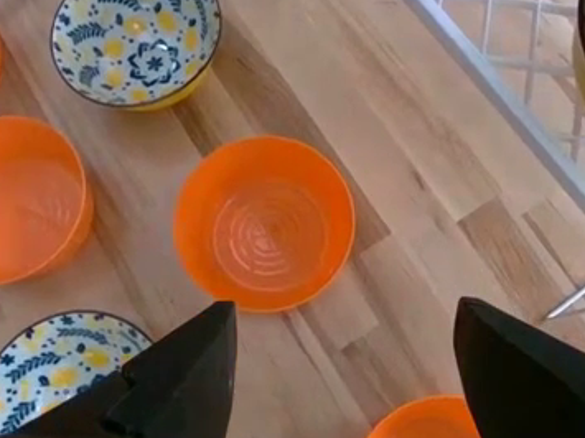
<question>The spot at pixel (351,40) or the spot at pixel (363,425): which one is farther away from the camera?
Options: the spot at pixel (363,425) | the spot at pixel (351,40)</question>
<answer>the spot at pixel (351,40)</answer>
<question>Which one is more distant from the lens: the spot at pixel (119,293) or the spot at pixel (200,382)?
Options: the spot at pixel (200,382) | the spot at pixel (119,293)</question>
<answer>the spot at pixel (119,293)</answer>
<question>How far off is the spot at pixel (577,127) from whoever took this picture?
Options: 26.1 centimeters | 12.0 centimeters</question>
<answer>26.1 centimeters</answer>
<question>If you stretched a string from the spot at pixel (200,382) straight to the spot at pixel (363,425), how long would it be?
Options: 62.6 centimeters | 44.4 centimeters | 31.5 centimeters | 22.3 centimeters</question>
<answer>31.5 centimeters</answer>
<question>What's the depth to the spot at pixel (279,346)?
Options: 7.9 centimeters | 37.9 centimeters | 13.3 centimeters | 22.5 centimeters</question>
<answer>37.9 centimeters</answer>
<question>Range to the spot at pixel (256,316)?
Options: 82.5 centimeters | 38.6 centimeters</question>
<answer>38.6 centimeters</answer>
